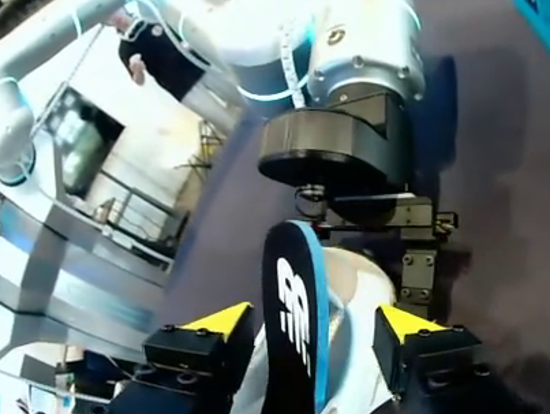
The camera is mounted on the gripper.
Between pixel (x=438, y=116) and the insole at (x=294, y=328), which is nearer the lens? The insole at (x=294, y=328)
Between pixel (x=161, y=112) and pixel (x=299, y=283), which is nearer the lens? Pixel (x=299, y=283)
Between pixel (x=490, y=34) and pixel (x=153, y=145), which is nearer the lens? Pixel (x=490, y=34)
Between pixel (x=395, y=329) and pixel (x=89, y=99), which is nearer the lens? Pixel (x=395, y=329)
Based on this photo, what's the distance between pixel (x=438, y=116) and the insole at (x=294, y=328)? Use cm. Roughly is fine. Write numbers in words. Twenty-six centimetres
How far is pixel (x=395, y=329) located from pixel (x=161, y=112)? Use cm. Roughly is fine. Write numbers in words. Two hundred ninety-seven centimetres
